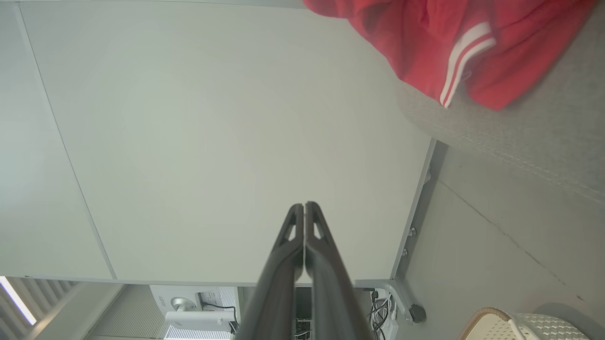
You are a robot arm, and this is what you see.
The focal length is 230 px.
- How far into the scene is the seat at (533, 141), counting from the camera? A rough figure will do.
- roughly 0.17 m
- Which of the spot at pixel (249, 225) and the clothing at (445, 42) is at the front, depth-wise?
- the clothing at (445, 42)
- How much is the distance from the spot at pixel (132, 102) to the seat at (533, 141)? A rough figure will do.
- roughly 0.86 m
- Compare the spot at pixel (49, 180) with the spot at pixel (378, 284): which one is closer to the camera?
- the spot at pixel (49, 180)
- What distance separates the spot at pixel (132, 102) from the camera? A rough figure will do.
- roughly 0.66 m
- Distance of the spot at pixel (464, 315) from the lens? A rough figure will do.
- roughly 0.67 m
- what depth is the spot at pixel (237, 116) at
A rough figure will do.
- roughly 0.70 m
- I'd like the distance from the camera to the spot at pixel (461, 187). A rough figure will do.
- roughly 0.71 m
